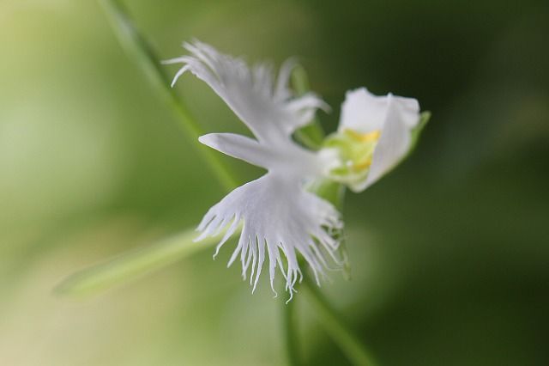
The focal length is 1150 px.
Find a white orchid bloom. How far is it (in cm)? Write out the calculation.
Location: (292, 162)
Opposite edges: (282, 67), (290, 299)
Size in pixels = √((290 − 282)² + (299 − 67)²) = 232 px
Physical size ≈ 2.7 cm
Depth = focal length × physical size ÷ size in pixels = 1150 × 2.7 ÷ 232 = 13.4 cm
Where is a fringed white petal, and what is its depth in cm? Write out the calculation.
Location: (251, 91)
Opposite edges: (184, 46), (308, 122)
Size in pixels = √((308 − 184)² + (122 − 46)²) = 145 px
Physical size ≈ 1.8 cm
Depth = focal length × physical size ÷ size in pixels = 1150 × 1.8 ÷ 145 = 14.3 cm
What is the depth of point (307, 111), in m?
0.151
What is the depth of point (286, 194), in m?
0.131
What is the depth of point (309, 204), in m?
0.134
